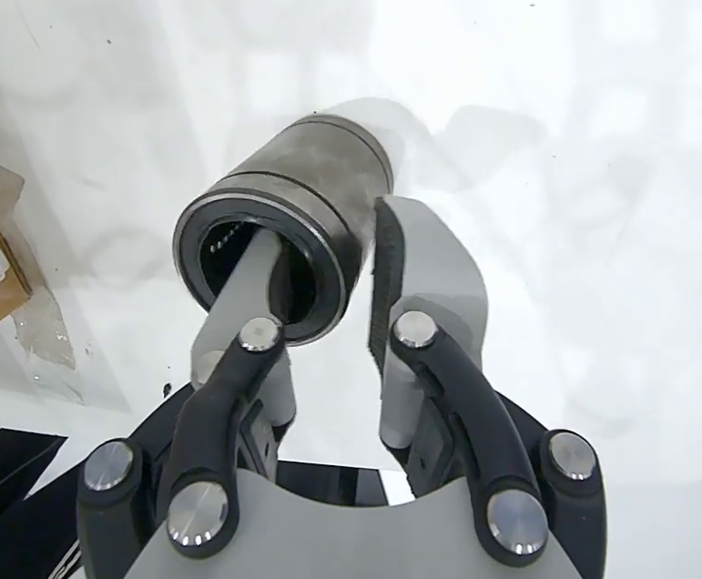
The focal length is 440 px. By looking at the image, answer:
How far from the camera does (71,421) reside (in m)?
0.36

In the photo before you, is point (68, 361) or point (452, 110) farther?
point (68, 361)

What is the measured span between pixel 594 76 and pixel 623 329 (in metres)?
0.11

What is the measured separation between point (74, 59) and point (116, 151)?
0.148ft

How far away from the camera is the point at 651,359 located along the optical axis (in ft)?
0.66

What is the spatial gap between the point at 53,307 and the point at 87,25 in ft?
0.58

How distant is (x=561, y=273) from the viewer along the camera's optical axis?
193 mm

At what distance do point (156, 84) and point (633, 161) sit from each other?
0.20m

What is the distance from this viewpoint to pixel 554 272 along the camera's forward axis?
0.635ft

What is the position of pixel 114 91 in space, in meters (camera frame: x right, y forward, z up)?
(-0.113, 0.201, 0.090)

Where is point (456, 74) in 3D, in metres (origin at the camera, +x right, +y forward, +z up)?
(0.038, 0.161, 0.081)

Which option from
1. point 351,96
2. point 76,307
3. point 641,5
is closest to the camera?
point 641,5

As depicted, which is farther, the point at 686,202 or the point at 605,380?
the point at 605,380

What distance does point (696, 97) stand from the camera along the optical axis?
143 mm

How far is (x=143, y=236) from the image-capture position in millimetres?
241

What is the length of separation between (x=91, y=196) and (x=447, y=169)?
0.604 feet

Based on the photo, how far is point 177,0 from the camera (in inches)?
6.74

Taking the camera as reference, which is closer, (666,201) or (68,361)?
(666,201)

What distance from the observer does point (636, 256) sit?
0.18 metres

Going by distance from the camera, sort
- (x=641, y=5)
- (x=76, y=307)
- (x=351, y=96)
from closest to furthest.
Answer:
(x=641, y=5)
(x=351, y=96)
(x=76, y=307)

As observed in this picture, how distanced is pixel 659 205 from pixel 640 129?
0.105ft

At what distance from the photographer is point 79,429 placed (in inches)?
14.20

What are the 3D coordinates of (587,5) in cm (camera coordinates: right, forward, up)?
(8.0, 13.7, 9.6)
